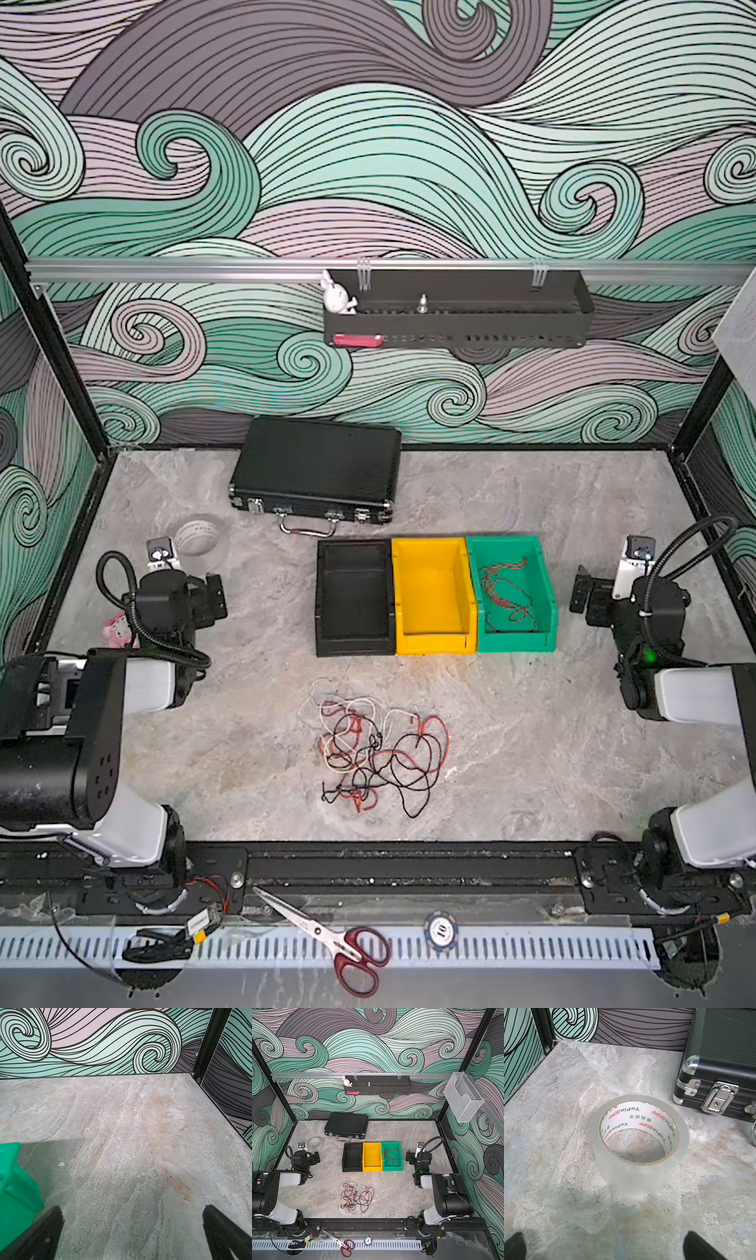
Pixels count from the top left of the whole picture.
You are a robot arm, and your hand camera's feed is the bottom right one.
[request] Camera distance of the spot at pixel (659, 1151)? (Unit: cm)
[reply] I'd say 21.1 centimeters.
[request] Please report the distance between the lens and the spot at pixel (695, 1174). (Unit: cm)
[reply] It's roughly 19.7 centimeters from the lens.
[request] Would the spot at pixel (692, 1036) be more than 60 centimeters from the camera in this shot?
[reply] no
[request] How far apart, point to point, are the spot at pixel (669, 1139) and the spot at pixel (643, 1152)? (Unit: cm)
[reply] Around 3.5 centimeters, point to point.
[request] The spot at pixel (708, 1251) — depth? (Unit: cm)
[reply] The depth is 7.9 centimeters.
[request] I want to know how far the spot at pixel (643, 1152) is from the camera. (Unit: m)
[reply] Its depth is about 0.207 meters.
